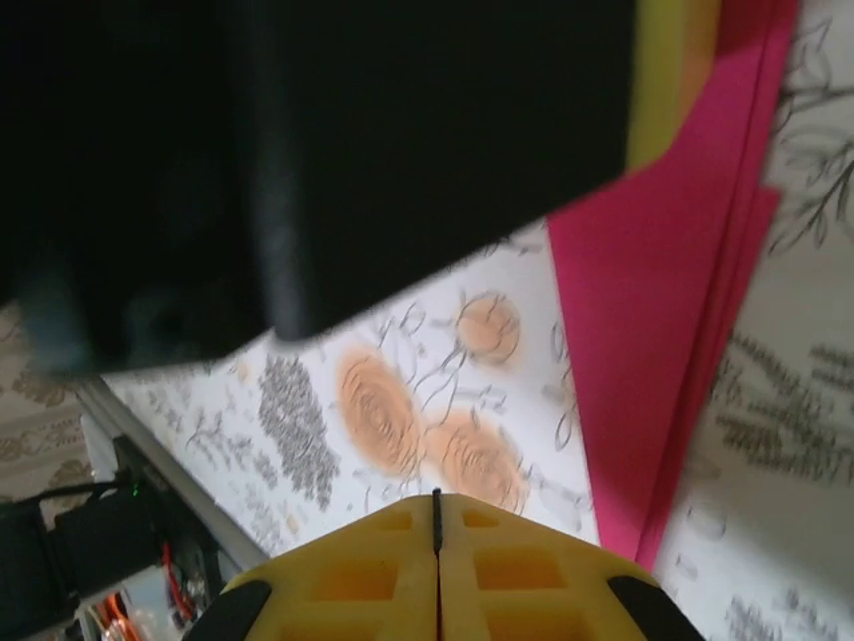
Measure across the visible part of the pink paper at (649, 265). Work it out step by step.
Real size ~ 3.0 cm
Endpoints: (551, 239), (710, 282)
Size in the image = sqrt((710 - 551)**2 + (282 - 239)**2) = 165 px
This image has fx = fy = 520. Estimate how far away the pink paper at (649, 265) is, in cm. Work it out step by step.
Distance = focal length * real size / size in the image = 520 * 3.0 / 165 = 9.5 cm
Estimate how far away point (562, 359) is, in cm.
10.9
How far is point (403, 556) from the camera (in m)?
0.069
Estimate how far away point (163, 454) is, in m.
0.379
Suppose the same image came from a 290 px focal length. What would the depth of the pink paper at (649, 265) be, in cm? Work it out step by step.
Distance = focal length * real size / size in the image = 290 * 3.0 / 165 = 5.3 cm
